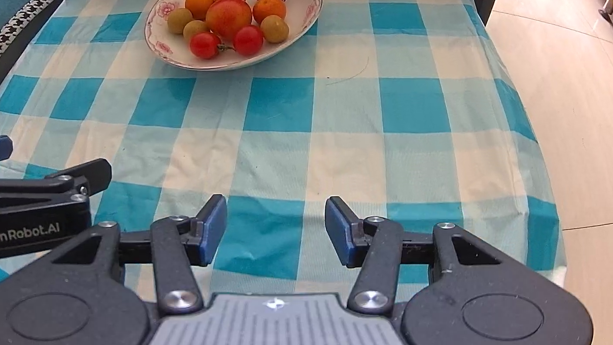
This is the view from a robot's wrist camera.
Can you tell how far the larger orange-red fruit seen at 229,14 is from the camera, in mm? The larger orange-red fruit seen at 229,14 sits 287 mm from the camera.
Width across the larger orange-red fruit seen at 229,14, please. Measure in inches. The width across the larger orange-red fruit seen at 229,14 works out to 1.7 in.
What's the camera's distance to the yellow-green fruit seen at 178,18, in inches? The camera is separated from the yellow-green fruit seen at 178,18 by 12.3 in.
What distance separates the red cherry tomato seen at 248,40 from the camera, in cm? Along the camera's viewing axis, the red cherry tomato seen at 248,40 is 28.2 cm out.
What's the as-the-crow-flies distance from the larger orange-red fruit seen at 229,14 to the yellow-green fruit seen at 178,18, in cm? Going straight from the larger orange-red fruit seen at 229,14 to the yellow-green fruit seen at 178,18 covers 6.2 cm.
